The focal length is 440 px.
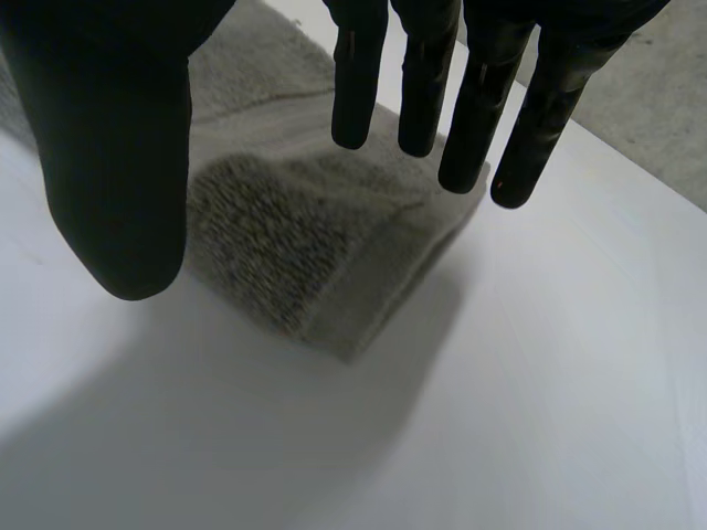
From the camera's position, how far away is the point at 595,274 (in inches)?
14.72

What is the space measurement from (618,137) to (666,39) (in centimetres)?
11.4

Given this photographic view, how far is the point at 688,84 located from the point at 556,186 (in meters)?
0.232

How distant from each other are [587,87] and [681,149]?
0.136 m

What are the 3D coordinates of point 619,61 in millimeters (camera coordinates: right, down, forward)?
(324, -241, 517)

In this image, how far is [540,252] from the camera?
36.4cm

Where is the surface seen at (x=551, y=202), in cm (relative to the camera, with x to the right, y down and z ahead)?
(19.4, -5.6, 41.5)

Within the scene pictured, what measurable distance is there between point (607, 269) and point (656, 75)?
0.952 ft

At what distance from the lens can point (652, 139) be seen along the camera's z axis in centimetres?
53.7

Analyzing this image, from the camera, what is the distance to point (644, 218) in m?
0.465

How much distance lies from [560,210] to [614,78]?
243 mm

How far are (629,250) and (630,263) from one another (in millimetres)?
19

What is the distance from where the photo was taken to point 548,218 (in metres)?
0.398

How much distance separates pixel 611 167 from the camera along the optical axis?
1.669ft

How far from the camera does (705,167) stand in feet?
1.722

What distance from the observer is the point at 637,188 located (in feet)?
1.653

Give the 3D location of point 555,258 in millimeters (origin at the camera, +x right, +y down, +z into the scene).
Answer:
(173, -2, 366)

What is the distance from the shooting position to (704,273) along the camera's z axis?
435 millimetres
